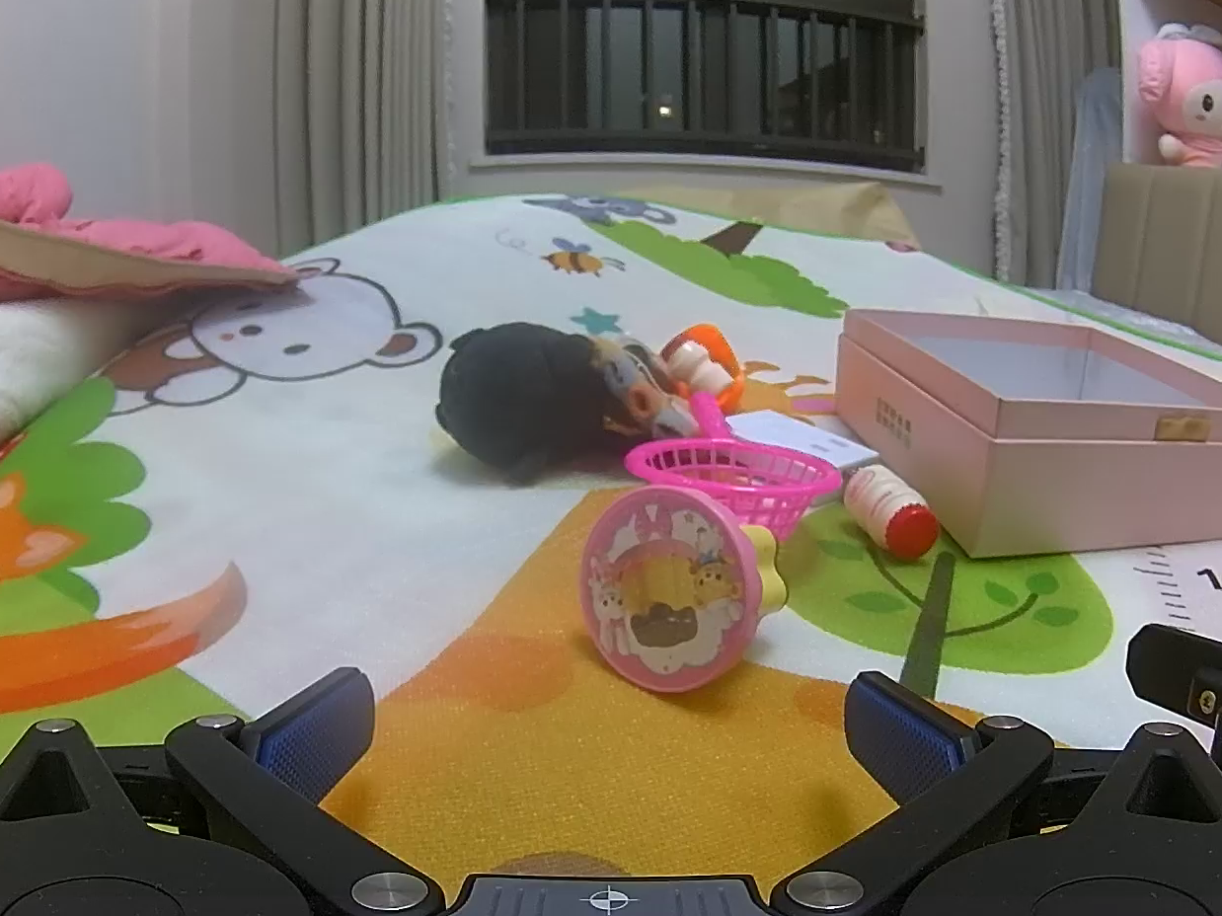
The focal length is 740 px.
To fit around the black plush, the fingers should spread 8 centimetres.
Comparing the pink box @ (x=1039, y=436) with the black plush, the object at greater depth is the black plush.
